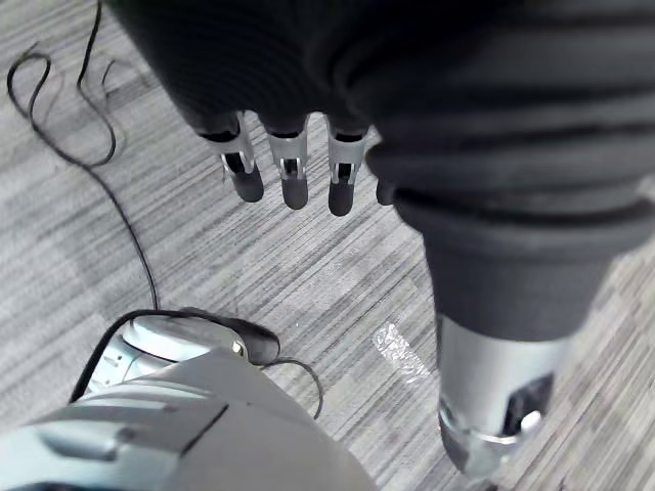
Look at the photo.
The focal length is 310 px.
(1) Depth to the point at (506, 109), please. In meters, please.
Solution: 0.057 m.
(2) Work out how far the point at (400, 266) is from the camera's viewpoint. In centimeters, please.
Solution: 61.8 cm.
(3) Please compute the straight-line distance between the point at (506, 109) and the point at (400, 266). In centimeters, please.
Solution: 57.3 cm.
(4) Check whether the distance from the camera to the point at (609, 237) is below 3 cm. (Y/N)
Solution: N.
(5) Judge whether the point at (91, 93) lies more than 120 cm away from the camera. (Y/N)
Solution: N.
